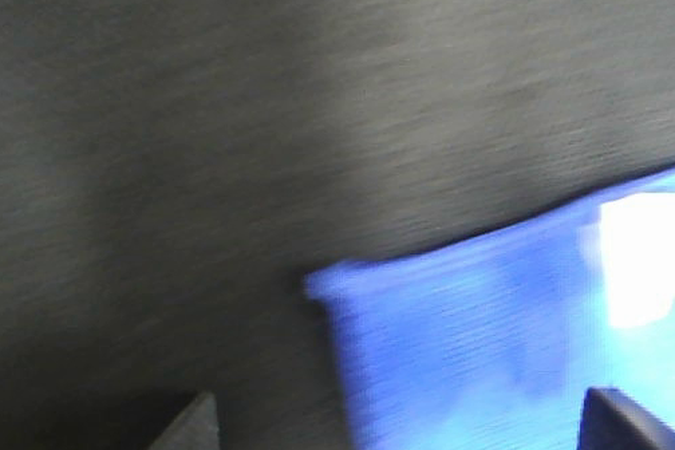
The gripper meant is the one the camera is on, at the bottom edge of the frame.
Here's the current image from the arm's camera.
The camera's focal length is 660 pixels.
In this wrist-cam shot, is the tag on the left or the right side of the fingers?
Right
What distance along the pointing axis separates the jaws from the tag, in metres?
0.037 meters
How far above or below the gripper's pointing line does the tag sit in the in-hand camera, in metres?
0.022 meters up
